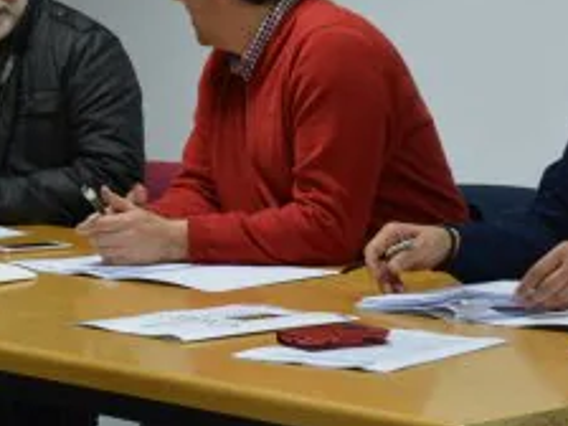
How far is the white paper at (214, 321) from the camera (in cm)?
214.1
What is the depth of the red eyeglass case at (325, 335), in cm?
195.5
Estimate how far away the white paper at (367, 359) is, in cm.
189.7
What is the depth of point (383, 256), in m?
2.45
